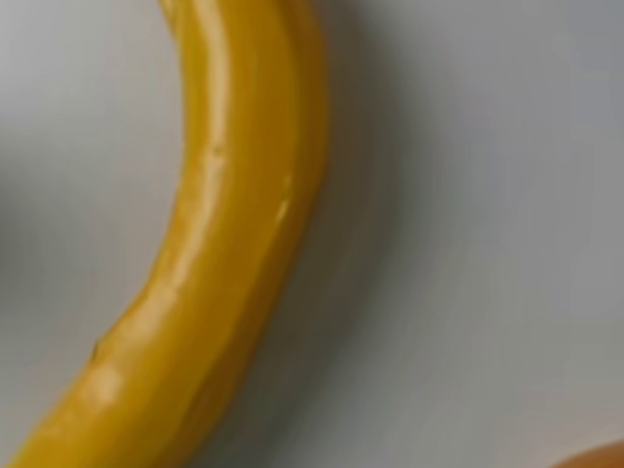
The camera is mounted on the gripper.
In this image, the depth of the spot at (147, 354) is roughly 218mm.
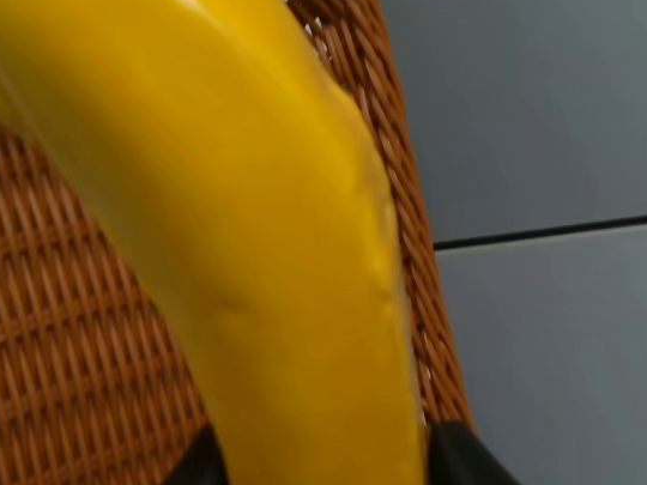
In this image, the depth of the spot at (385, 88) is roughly 283mm.
